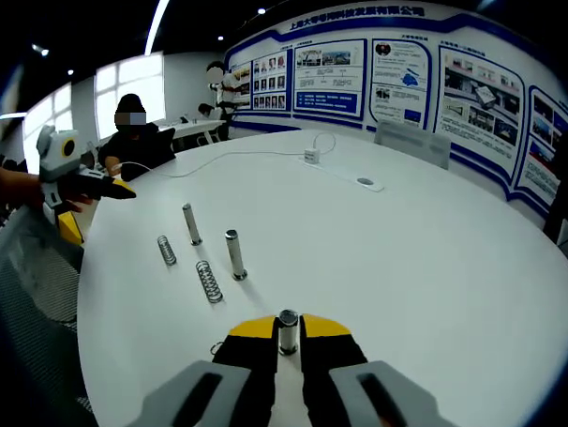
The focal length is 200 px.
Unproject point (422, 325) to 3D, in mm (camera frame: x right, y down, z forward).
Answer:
(138, 110, 137)

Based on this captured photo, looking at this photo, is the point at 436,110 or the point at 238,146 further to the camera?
the point at 436,110

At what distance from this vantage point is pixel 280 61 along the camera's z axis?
2.477 metres

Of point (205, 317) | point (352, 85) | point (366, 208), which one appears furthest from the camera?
point (352, 85)

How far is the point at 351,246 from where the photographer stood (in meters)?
0.246

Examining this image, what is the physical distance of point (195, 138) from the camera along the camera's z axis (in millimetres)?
2162

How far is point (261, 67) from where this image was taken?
2837mm

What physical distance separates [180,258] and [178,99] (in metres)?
4.729

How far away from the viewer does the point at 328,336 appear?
0.075 meters

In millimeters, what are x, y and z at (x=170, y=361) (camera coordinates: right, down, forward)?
(-99, 124, 112)

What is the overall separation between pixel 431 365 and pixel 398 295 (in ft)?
0.297

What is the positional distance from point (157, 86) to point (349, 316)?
4921 millimetres

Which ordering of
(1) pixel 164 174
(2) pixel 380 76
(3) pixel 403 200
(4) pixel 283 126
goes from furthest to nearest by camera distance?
(4) pixel 283 126, (2) pixel 380 76, (1) pixel 164 174, (3) pixel 403 200

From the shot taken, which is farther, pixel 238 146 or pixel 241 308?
pixel 238 146

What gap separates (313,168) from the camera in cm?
50.7

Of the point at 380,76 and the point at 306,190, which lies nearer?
the point at 306,190

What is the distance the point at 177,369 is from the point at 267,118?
3666 millimetres

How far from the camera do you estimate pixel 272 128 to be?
3.277m

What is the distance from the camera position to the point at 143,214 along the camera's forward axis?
316 mm

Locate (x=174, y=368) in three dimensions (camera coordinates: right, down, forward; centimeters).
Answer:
(-9.3, 12.7, 10.7)

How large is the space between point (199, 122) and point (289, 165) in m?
2.340

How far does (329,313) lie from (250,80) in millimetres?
4121

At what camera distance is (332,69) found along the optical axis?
195.1 centimetres
